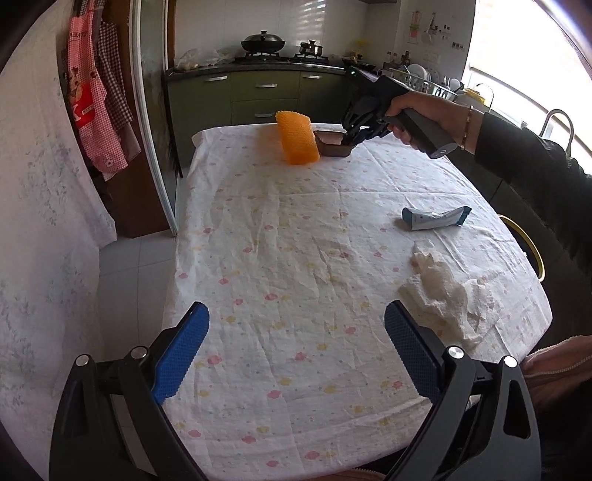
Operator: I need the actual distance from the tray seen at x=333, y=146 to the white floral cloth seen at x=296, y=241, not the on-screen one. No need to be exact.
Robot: 220 mm.
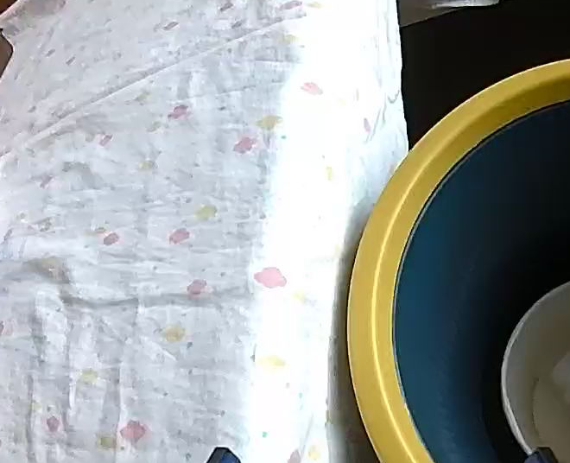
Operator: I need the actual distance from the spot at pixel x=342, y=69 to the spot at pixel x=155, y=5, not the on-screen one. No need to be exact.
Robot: 165 mm.
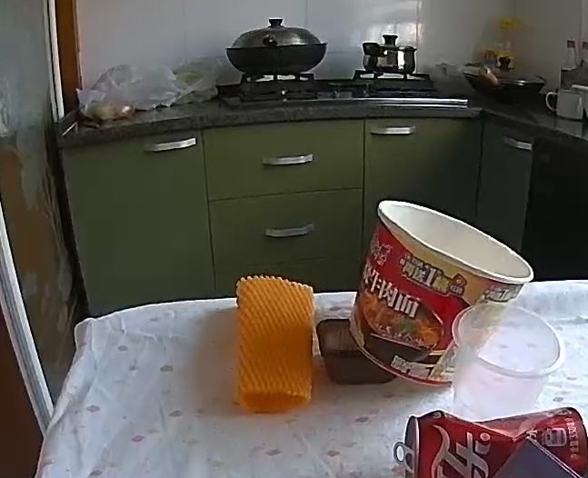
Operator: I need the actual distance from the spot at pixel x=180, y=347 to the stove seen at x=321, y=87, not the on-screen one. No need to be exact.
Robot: 1428 mm.
